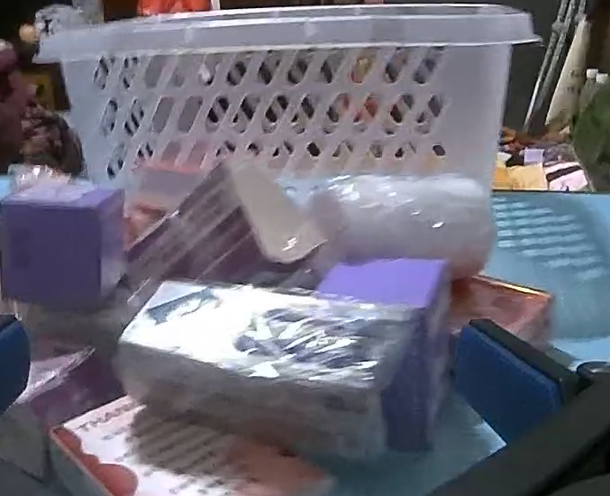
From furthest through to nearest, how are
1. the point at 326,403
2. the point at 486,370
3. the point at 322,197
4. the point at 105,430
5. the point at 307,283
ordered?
1. the point at 322,197
2. the point at 307,283
3. the point at 105,430
4. the point at 326,403
5. the point at 486,370

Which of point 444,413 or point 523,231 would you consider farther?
point 523,231

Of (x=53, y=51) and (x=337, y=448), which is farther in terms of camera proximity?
(x=53, y=51)

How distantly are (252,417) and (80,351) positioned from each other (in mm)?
72

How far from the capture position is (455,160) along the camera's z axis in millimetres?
342

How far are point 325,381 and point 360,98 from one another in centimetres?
19.6

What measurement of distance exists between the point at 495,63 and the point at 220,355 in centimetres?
21.9

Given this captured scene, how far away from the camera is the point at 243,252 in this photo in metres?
0.215

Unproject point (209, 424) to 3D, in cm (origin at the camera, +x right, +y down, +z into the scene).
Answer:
(-2.7, 5.1, 18.8)

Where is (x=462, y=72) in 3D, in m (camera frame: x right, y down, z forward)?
(0.079, -0.084, 0.317)

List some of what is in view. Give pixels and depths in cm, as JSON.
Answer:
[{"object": "purple cube box", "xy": [59, 243], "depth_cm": 22.7}]

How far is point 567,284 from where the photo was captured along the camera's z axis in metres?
0.324

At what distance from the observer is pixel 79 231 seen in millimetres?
226

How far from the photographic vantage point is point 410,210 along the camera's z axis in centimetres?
25.5

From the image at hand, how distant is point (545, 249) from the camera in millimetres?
366

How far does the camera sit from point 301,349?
178 millimetres

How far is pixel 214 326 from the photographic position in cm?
18.7

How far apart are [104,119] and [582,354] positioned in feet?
0.927
